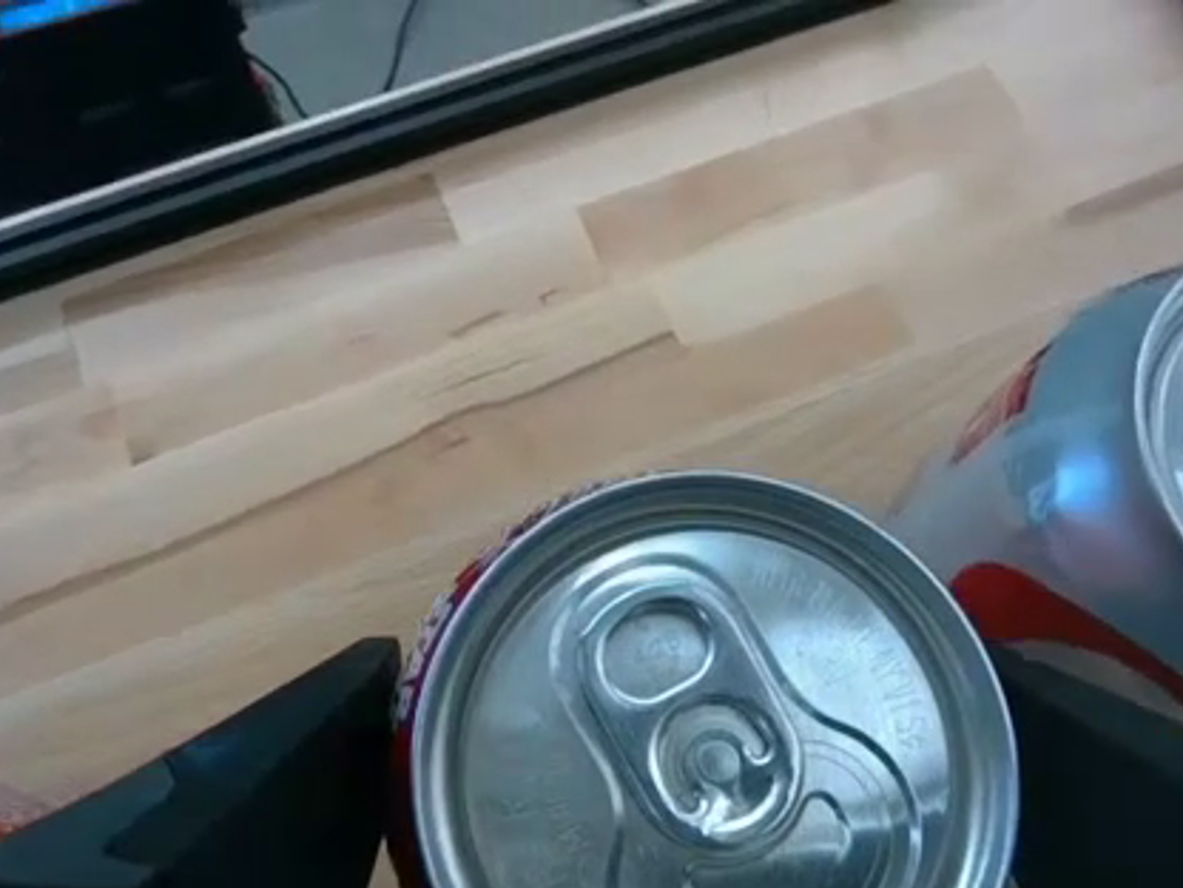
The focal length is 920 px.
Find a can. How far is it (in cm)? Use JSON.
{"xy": [700, 835], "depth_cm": 8.5}
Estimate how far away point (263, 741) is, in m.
0.077
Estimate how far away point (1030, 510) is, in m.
0.111
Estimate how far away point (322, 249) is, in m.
0.411
